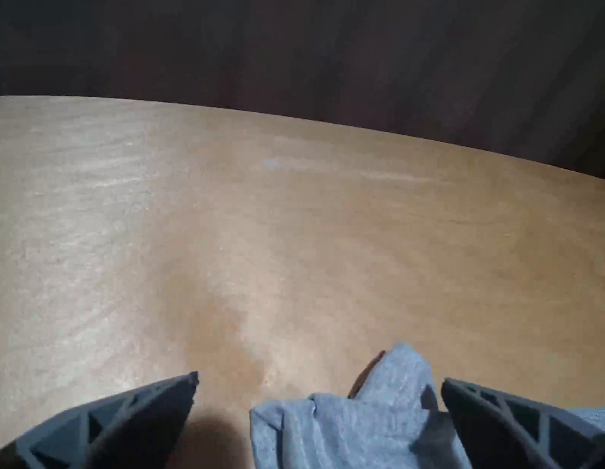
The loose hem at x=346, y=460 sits 10.1 centimetres from the camera.
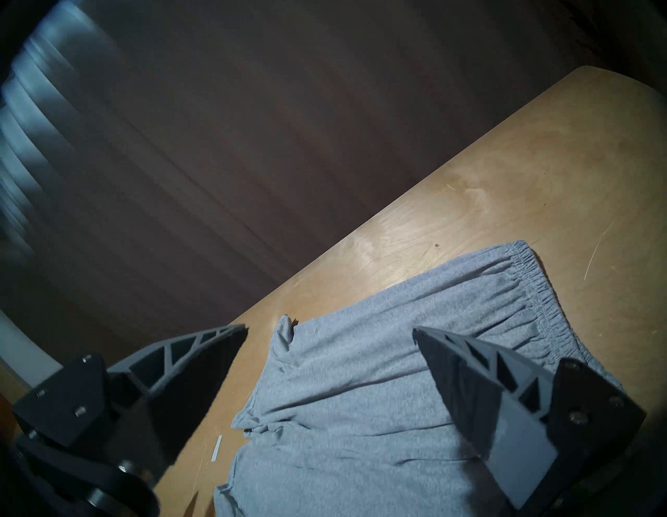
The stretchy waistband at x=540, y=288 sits 18.3 centimetres from the camera.
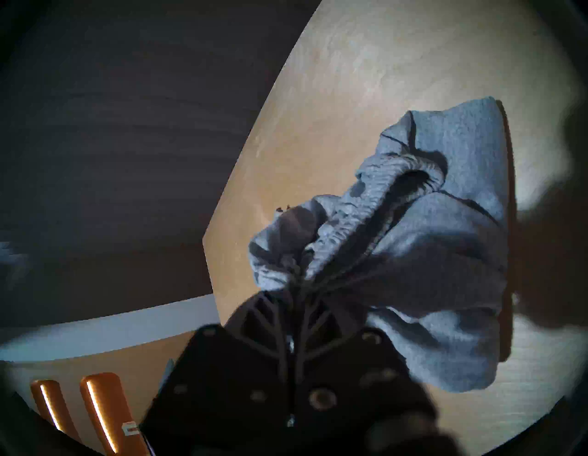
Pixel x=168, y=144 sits 98.2 centimetres from the camera.
